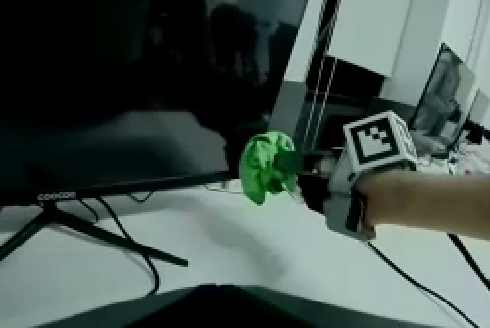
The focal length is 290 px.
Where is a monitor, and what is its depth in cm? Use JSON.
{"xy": [20, 18], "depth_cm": 22.0}
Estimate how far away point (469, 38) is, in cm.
180.2
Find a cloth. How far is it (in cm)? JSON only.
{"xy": [271, 165], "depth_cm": 45.2}
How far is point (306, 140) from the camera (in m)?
1.214
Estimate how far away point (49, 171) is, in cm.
29.9
